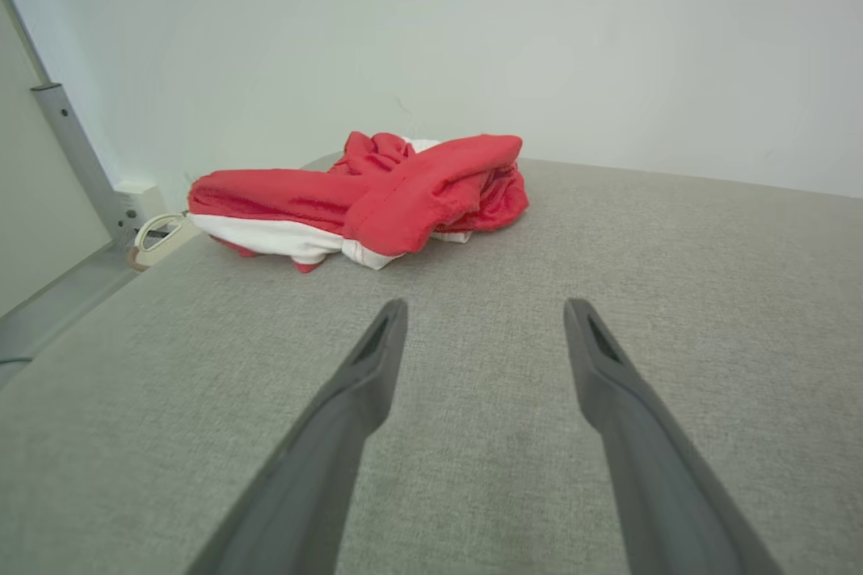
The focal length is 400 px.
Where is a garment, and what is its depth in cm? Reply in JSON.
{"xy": [395, 196], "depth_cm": 24.2}
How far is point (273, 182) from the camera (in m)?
0.26
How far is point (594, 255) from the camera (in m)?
0.27
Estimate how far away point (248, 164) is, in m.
0.71
